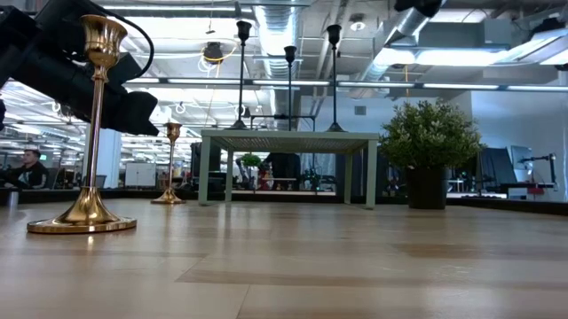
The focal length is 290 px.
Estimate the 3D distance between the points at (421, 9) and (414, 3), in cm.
9.2
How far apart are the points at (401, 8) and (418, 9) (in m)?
0.11
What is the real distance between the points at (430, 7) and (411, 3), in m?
0.11
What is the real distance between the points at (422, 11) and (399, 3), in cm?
11.7
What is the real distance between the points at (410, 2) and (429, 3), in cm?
11.4
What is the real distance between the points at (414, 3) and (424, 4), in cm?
10.3
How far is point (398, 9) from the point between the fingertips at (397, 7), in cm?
0.3
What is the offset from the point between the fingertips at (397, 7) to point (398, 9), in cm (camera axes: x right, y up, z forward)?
0.3, -0.3, 0.0
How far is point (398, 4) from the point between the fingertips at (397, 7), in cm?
0.5
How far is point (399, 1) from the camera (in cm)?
45.8
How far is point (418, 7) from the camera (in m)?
0.54
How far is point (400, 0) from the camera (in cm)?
45.8
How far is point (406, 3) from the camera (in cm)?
45.6
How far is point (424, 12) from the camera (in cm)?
54.1
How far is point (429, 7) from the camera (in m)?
0.54
